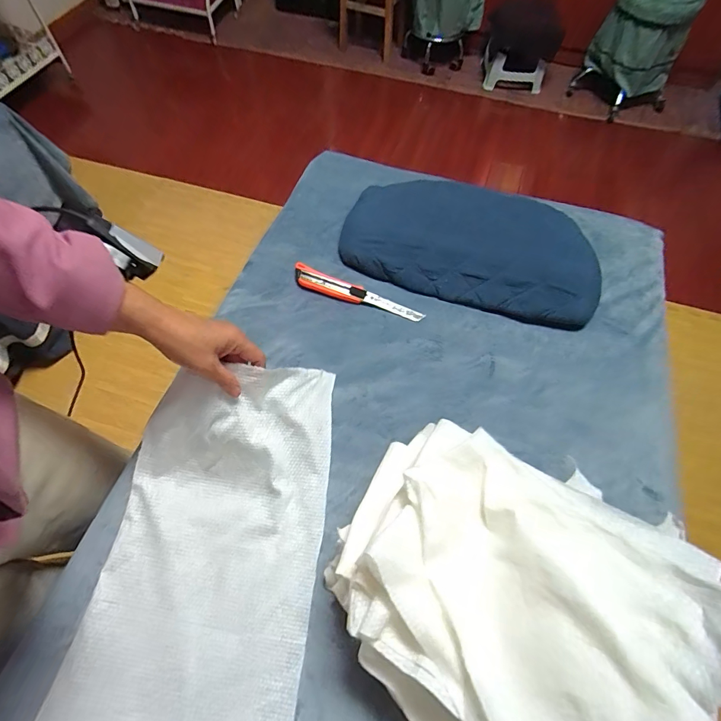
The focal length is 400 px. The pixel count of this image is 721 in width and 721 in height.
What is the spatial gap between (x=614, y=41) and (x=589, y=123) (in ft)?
1.04

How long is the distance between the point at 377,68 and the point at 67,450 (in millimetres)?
2275

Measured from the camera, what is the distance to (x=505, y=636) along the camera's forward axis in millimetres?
323

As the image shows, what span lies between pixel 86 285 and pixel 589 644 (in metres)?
0.50

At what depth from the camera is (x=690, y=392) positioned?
1213 millimetres

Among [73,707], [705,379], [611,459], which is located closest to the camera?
[73,707]

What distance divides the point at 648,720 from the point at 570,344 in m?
0.46

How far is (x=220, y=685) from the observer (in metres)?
0.41

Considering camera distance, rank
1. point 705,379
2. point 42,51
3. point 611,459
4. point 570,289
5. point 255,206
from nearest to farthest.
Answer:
point 611,459
point 570,289
point 705,379
point 255,206
point 42,51

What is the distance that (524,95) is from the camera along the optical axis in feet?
6.86

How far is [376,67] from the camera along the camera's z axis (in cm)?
205.2

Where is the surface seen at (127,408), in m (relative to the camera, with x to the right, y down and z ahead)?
(-0.697, 0.143, 1.203)

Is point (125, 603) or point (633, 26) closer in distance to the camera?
point (125, 603)

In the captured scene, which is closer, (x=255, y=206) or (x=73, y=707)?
(x=73, y=707)

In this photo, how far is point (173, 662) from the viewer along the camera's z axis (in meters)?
0.42

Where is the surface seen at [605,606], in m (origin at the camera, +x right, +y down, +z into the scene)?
(0.183, 0.184, 0.300)

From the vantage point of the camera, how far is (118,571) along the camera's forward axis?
18.08 inches

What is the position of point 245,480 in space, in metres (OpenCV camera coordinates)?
(-0.145, 0.151, 0.506)

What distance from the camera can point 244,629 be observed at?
43.8cm

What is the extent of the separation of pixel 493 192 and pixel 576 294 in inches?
9.22

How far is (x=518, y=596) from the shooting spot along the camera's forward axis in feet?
1.08

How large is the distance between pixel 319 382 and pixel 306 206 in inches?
14.94

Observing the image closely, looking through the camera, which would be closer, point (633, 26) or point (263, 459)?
point (263, 459)
